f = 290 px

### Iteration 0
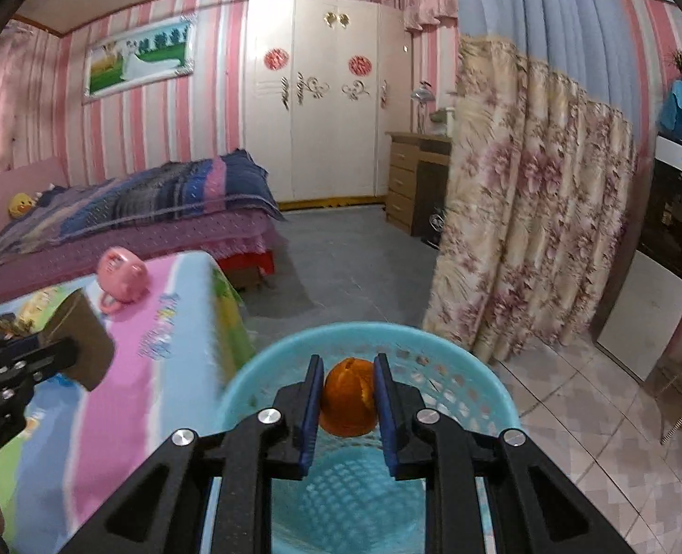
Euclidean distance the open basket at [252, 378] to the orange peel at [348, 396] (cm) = 16.8
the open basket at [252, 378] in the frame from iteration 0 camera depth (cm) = 24.1

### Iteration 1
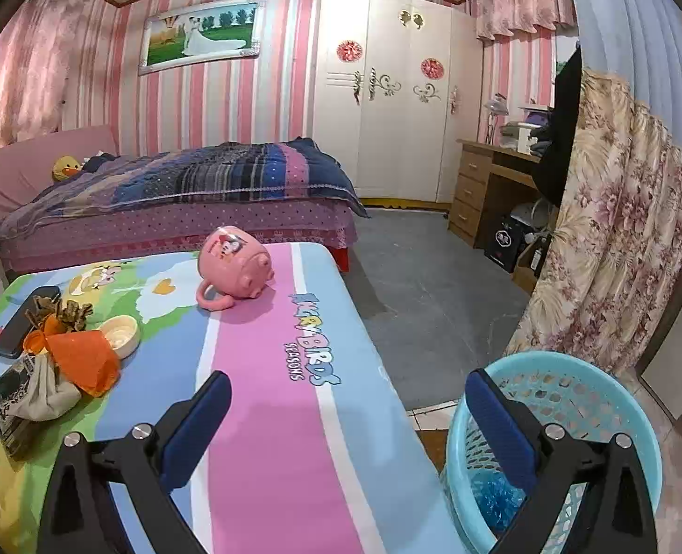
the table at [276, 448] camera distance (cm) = 17.7
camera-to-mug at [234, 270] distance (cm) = 30.1
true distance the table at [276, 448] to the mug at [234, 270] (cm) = 19.3

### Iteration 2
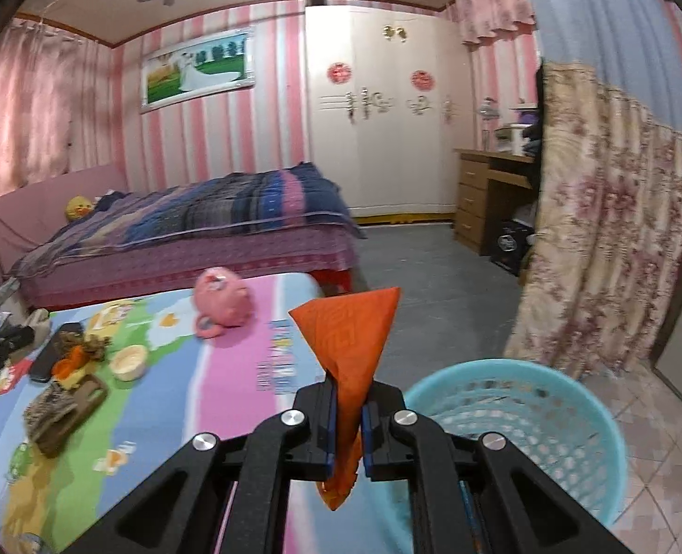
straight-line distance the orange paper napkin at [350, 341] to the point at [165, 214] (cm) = 133.1
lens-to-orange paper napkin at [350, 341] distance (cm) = 10.0
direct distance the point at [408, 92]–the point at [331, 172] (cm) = 102.4
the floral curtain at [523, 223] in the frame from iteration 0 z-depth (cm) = 59.7
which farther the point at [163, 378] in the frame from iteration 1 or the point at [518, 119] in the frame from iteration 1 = point at [518, 119] in the frame from iteration 1
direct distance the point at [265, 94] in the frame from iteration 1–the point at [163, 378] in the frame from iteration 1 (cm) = 295.4
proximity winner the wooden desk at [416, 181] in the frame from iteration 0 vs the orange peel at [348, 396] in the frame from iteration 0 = orange peel
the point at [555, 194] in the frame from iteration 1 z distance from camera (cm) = 98.9
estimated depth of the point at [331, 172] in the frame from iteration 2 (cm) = 235.0
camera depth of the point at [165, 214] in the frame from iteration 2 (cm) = 111.5
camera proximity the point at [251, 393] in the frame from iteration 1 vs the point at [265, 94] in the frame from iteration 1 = point at [251, 393] in the frame from iteration 1
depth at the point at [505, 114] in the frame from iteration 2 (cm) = 185.0
